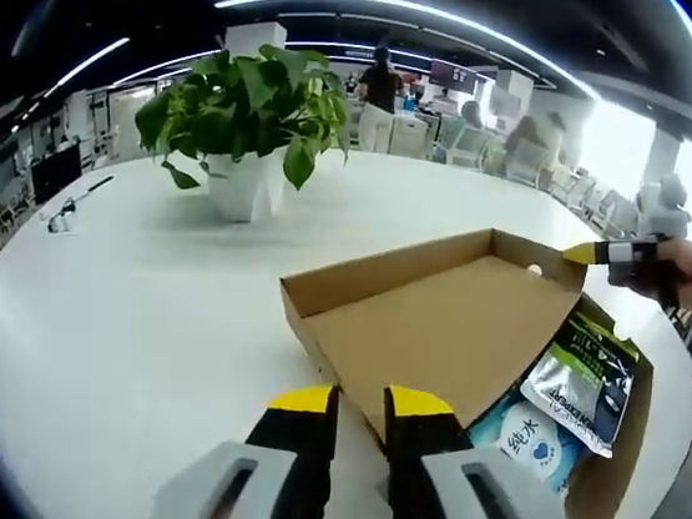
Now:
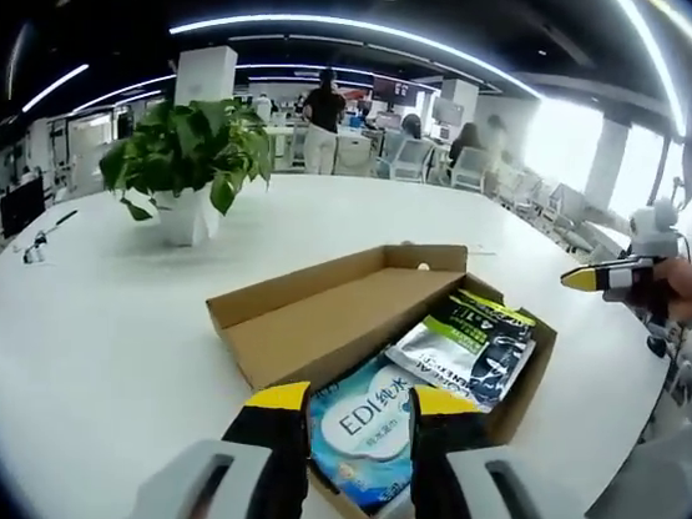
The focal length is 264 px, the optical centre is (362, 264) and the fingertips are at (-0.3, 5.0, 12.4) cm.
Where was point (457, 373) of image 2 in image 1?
[584, 413]
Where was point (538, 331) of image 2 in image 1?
[639, 365]
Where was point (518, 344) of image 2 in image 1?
[626, 379]
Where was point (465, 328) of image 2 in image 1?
[586, 359]
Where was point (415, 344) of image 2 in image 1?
[546, 379]
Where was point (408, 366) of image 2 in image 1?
[542, 405]
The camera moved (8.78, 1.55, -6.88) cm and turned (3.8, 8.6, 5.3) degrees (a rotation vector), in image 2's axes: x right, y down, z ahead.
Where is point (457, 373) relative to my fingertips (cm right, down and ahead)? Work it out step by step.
Match in image 1: (584, 413)
Lens distortion: too large to triangulate
Depth ≈ 22.3 cm
Right of the camera ≈ 9.0 cm
Down from the camera ≈ 10.3 cm
From the fingertips = (right, down, depth) − fingertips = (9.0, 10.3, 22.3) − (-0.3, 5.0, 12.4) = (9.3, 5.3, 9.9) cm
Between the fingers? no
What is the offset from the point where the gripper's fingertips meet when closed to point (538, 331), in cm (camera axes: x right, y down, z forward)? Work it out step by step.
Match in image 1: (639, 365)
Lens distortion: too large to triangulate
Depth ≈ 26.6 cm
Right of the camera ≈ 21.8 cm
Down from the camera ≈ 8.2 cm
From the fingertips = (right, down, depth) − fingertips = (21.8, 8.2, 26.6) − (-0.3, 5.0, 12.4) = (22.1, 3.2, 14.2) cm
Between the fingers? no
